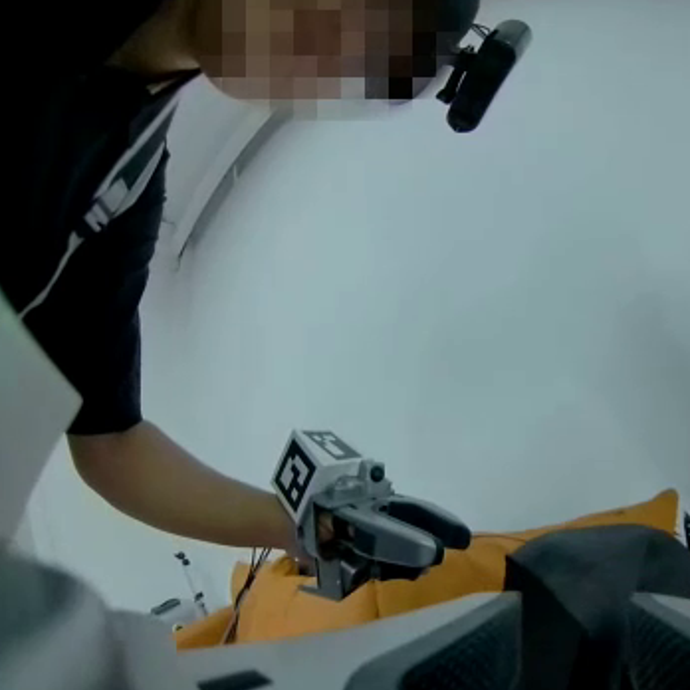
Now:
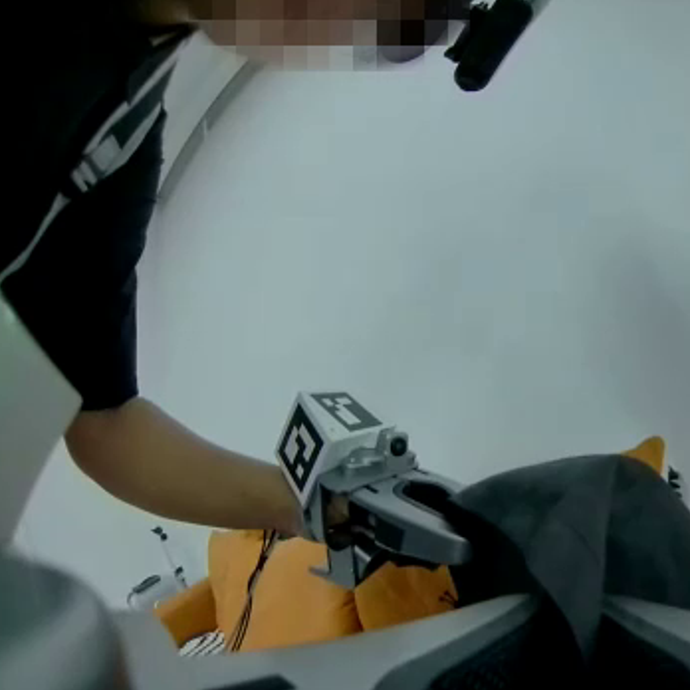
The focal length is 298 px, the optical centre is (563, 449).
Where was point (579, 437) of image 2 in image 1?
[598, 486]
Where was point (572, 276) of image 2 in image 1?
[586, 334]
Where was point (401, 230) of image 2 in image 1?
[425, 290]
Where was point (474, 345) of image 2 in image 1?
[497, 400]
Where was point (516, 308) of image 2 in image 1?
[535, 365]
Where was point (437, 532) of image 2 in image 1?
moved
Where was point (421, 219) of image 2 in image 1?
[443, 279]
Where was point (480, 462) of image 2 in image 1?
[503, 511]
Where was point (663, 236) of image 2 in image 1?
[671, 293]
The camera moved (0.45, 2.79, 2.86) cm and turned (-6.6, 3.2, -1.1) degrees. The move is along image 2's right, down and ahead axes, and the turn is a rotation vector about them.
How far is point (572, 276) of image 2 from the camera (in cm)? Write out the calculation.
In image 1: (586, 334)
Lens distortion: too large to triangulate
Estimated depth: about 46.8 cm
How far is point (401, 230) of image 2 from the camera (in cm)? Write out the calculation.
In image 1: (425, 290)
Lens distortion: too large to triangulate
Estimated depth: about 50.5 cm
